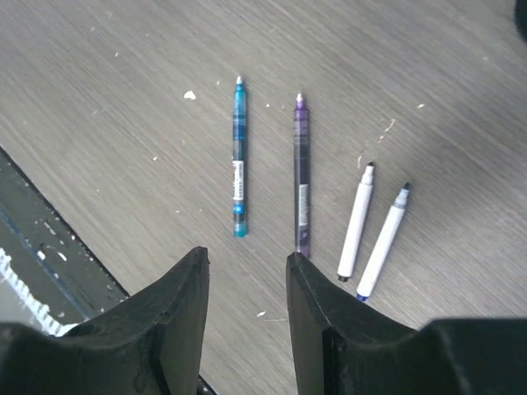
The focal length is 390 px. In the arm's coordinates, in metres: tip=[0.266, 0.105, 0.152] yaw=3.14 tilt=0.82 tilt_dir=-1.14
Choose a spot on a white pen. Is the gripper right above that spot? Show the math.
White pen: at (366, 183)
Going straight down, the gripper lands at: (331, 210)
Error right in the picture: about 0.025 m
Error up in the picture: about 0.021 m
Picture right, in the arm's axes = (cos(yaw), sin(yaw)) = (cos(3.14), sin(3.14)) = (-1.000, 0.002)
Picture up, in the arm's axes = (-sin(yaw), cos(yaw)) = (-0.002, -1.000)
Move = error right * picture right + error up * picture up = 0.025 * (-1.000, 0.002) + 0.021 * (-0.002, -1.000) = (-0.025, -0.021) m
New position = tip + move = (0.266, 0.105) + (-0.025, -0.021) = (0.241, 0.084) m
Distance to move = sqrt((-0.025)^2 + (-0.021)^2) = 0.033 m
Lined up (within 0.02 m)? 0.033 >= 0.02, so no
